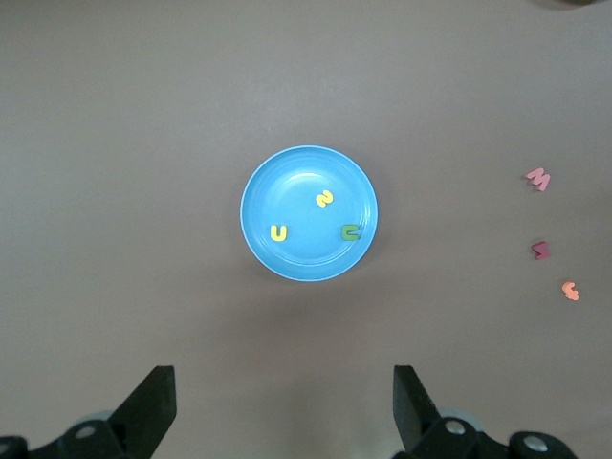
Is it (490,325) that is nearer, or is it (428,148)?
(428,148)

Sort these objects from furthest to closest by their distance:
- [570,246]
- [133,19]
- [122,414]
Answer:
[570,246], [133,19], [122,414]

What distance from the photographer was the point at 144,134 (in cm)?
53.5

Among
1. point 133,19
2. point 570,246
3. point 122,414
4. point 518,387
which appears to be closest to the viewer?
point 122,414

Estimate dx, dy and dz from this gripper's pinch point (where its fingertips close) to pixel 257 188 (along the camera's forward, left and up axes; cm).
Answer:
(37.2, 6.4, 12.7)

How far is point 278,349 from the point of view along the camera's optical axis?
0.59 metres

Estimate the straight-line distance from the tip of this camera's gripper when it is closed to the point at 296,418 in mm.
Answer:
515

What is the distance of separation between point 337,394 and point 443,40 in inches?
22.19

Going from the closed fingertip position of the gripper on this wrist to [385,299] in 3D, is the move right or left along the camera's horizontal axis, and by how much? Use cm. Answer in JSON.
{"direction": "right", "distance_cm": 13.1}

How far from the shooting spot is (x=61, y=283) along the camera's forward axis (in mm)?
572

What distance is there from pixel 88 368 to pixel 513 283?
69.5 centimetres

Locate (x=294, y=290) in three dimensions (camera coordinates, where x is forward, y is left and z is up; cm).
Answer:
(57.8, 2.3, -8.8)

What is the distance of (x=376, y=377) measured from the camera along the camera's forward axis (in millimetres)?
605

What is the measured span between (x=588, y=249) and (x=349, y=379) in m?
0.43

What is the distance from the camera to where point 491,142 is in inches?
21.36

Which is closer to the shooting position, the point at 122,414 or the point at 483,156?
the point at 122,414

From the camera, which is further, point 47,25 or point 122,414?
point 47,25

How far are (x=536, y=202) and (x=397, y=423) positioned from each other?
0.54 meters

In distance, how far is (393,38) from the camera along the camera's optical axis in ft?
1.70

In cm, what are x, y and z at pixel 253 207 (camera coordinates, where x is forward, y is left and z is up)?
(54.0, 8.0, 3.7)

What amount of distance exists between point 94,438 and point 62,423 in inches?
26.46

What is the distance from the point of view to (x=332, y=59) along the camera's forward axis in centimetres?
52.1

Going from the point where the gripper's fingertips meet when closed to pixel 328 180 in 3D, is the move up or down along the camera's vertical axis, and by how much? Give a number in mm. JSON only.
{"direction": "up", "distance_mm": 140}

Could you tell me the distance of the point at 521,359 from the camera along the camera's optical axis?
0.60 meters

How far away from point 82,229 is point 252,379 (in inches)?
13.90

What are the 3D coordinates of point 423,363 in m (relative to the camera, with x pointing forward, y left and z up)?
(0.602, -0.186, -0.212)

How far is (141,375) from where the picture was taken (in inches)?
23.59
